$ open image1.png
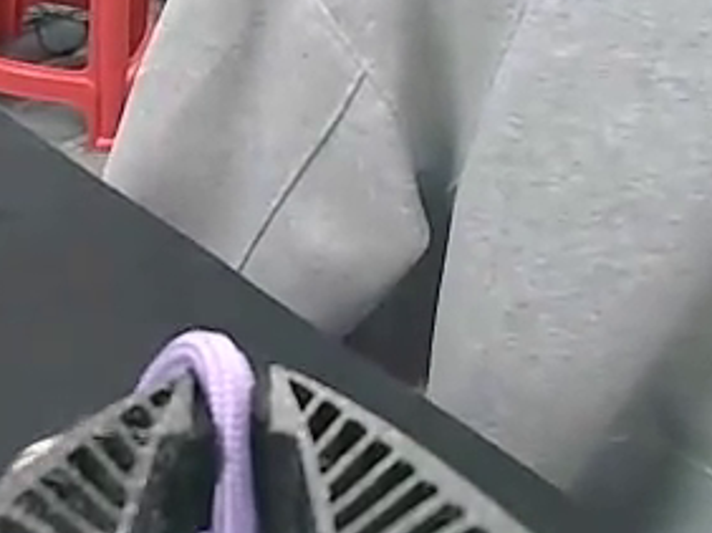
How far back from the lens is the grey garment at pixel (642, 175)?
62 cm.
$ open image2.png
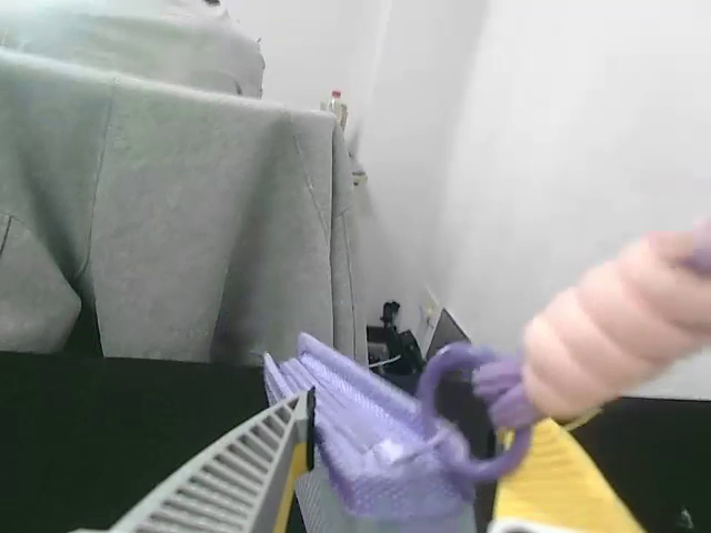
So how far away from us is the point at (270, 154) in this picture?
60 cm.
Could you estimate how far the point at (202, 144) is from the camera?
56 cm.
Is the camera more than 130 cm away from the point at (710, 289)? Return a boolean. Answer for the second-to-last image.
False
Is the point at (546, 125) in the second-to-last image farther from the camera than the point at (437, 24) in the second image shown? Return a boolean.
False
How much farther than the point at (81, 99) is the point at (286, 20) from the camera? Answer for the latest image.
124 cm.
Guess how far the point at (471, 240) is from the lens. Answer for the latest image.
158 cm.
